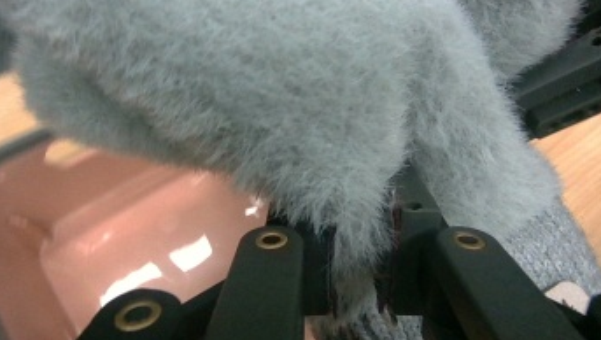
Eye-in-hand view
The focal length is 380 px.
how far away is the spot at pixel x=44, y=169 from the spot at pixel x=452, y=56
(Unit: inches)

Around 10.2 inches, point to point.

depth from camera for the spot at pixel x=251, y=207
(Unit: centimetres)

About 30.8 centimetres from the camera.

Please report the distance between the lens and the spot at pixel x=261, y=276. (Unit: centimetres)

6.3 centimetres.

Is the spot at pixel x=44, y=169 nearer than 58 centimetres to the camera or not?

yes

